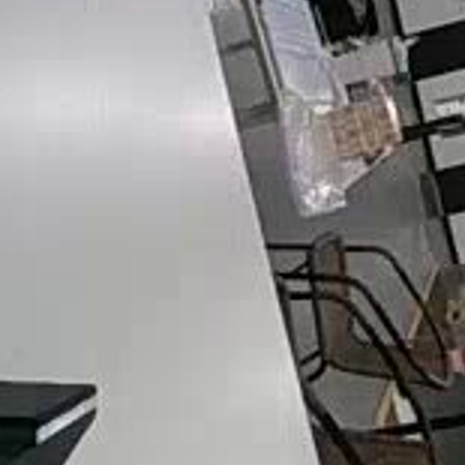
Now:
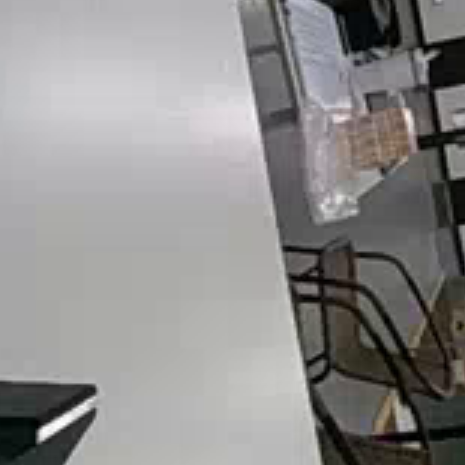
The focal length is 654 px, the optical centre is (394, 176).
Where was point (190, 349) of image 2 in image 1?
[170, 351]
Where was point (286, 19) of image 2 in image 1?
[259, 9]
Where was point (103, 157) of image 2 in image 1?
[61, 149]
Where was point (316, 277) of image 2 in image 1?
[306, 273]
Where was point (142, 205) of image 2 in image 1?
[109, 200]
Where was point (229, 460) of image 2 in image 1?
out of view
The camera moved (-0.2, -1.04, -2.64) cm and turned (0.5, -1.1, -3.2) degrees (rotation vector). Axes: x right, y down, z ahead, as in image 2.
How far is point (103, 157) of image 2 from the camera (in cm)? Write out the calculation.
Match in image 1: (61, 149)
Lens distortion: small
Corrected for the turn = (61, 149) rotated by (-0.5, 1.1, 3.2) degrees = (79, 137)
Parallax in x = 79 - 103 = -24 px
Pixels from centre = 79 - 394 = -315 px
Depth = (focal length * move right - pixels from centre * move ahead) / parallax = (654 * (-0.2) - (-315) * (-2.64)) / (-24) = (-130.8 - 831.6) / (-24) = -962.4 / (-24) = 40.1 cm
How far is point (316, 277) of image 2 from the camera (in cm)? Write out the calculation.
Match in image 1: (306, 273)
Lens distortion: small
Corrected for the turn = (306, 273) rotated by (-0.5, 1.1, 3.2) degrees = (313, 274)
Parallax in x = 313 - 316 = -3 px, too small to triangulate
Depth ~ 200.5 cm
